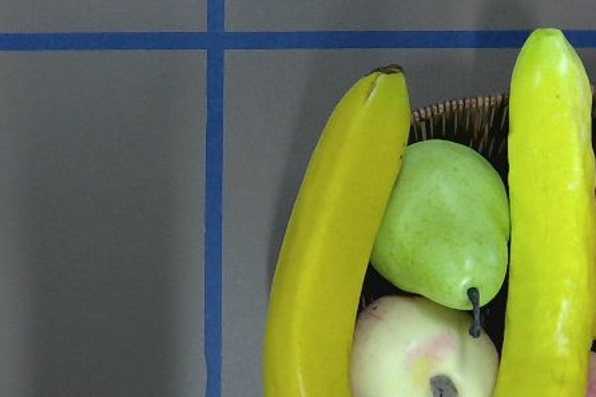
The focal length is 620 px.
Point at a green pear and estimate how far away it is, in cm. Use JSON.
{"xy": [441, 246], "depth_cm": 27.2}
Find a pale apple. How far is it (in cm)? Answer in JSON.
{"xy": [422, 376], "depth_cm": 27.8}
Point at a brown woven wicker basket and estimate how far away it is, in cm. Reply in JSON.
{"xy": [473, 122], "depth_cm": 32.0}
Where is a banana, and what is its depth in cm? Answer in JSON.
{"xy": [354, 165], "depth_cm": 27.4}
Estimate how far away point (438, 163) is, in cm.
29.0
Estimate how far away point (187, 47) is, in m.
0.36
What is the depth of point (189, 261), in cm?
36.0
